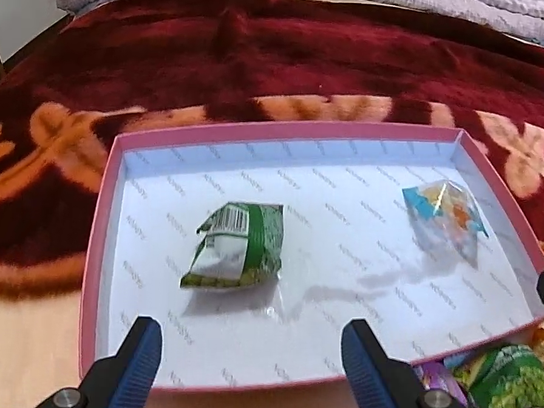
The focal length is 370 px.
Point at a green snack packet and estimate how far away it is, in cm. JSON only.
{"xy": [237, 255], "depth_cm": 18.7}
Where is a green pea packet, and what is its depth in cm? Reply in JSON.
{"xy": [510, 382], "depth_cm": 13.6}
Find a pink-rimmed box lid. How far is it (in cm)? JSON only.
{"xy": [95, 240], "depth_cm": 19.2}
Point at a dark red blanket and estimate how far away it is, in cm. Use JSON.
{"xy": [325, 70], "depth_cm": 41.2}
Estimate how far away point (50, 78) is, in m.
0.412
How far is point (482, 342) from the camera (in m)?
0.156
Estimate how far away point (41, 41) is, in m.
1.927
